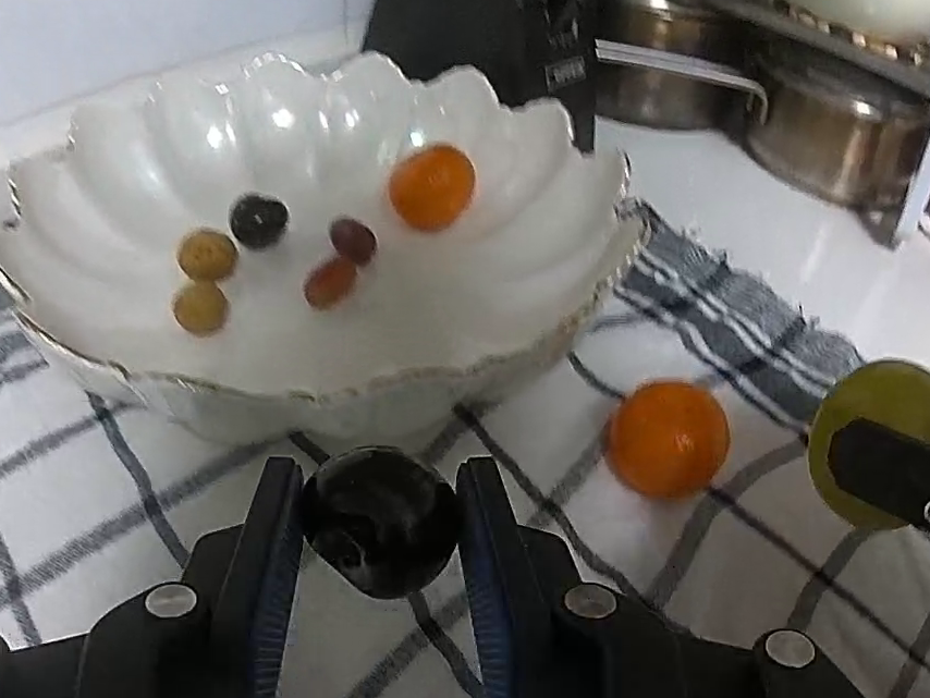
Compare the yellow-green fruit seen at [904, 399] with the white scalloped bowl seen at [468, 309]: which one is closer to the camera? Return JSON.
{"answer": "yellow-green fruit"}
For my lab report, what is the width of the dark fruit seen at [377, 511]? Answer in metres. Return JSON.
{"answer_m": 0.029}
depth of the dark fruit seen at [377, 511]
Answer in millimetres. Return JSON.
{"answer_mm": 111}
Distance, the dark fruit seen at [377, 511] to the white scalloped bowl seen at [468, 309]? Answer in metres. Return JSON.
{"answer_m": 0.196}
